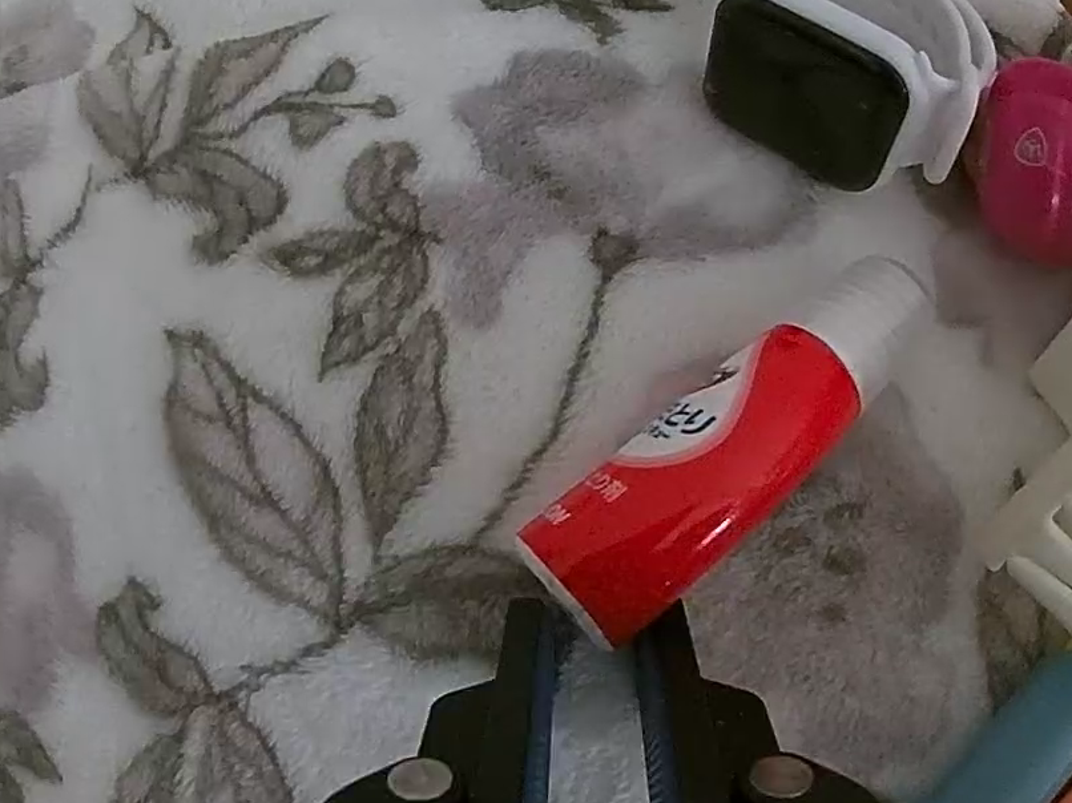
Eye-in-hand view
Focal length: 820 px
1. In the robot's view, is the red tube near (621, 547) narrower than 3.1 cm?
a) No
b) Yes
b
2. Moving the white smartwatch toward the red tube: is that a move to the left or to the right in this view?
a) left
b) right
a
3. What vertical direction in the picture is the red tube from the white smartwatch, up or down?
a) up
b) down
b
